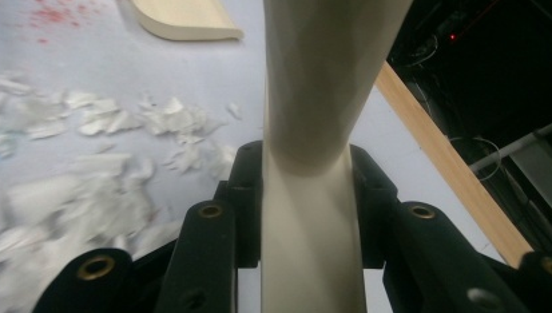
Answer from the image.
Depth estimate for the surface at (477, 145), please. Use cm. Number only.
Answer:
149.3
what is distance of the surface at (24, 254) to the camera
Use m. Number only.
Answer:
0.154
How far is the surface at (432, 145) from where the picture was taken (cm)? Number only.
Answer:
38.2
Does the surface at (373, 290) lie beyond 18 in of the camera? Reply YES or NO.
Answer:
NO
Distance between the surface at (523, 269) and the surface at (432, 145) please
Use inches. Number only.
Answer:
14.2
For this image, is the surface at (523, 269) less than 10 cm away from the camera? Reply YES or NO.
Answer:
YES
